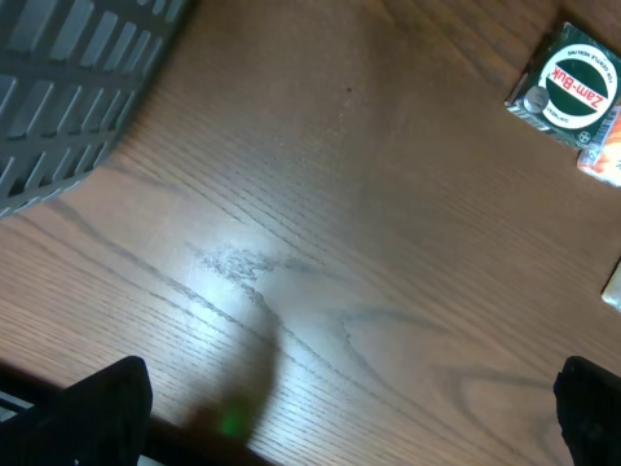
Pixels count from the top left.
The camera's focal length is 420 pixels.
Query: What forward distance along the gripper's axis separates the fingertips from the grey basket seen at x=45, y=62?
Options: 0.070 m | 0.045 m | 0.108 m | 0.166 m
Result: 0.108 m
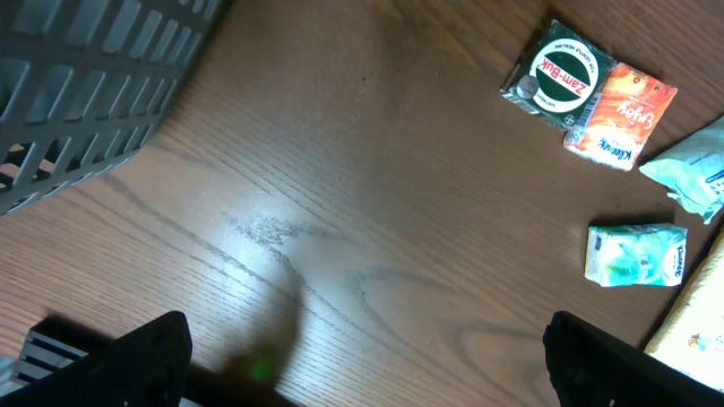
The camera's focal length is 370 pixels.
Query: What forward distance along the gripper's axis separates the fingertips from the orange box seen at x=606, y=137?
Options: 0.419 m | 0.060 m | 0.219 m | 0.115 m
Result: 0.219 m
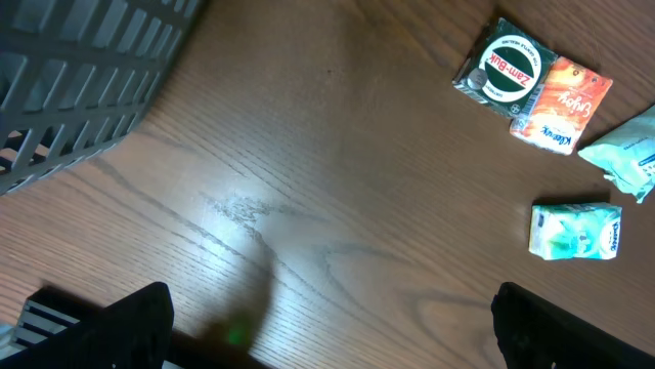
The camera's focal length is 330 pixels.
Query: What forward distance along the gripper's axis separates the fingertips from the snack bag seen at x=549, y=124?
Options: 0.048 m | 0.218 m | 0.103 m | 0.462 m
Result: 0.218 m
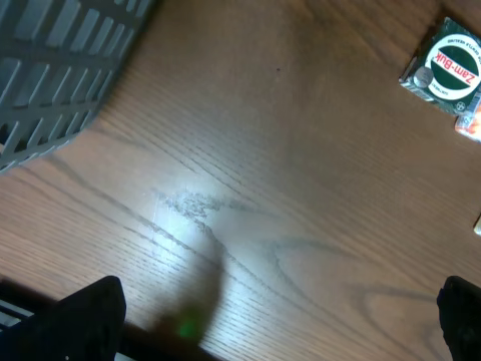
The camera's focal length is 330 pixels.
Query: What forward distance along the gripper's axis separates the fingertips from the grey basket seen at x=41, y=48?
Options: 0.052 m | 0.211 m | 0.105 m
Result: 0.105 m
